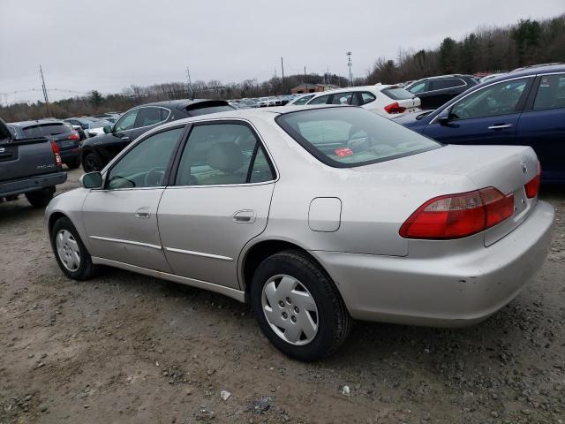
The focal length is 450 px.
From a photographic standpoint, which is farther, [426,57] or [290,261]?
[426,57]

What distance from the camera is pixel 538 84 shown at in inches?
211

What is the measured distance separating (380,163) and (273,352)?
137cm

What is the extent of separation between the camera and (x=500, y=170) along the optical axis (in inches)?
93.7

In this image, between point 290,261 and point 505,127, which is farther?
point 505,127

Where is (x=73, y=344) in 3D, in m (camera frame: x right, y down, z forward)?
(-1.53, 0.97, 3.33)

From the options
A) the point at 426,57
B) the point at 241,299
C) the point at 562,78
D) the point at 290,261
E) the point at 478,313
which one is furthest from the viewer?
the point at 426,57

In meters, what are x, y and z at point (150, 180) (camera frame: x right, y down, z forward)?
(-1.05, -0.25, 3.61)

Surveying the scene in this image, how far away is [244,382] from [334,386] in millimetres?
525

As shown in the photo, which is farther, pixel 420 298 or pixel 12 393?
pixel 12 393

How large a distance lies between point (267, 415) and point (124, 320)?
1.73 metres

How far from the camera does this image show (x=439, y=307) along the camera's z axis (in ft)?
7.15

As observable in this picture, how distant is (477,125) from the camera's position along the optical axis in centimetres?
577

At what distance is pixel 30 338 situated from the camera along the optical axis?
3490 mm

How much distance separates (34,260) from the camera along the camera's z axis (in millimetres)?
5426

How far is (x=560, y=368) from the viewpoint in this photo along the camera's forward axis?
2.46 m

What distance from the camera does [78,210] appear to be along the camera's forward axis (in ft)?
13.7

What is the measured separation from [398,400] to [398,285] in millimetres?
643

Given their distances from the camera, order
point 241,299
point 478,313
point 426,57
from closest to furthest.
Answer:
1. point 478,313
2. point 241,299
3. point 426,57

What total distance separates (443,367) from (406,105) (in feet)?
27.9

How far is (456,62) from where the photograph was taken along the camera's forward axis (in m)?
65.8

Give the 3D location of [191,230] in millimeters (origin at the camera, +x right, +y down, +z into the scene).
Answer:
(-625, 124, 3104)

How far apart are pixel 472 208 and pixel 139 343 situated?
7.86 feet
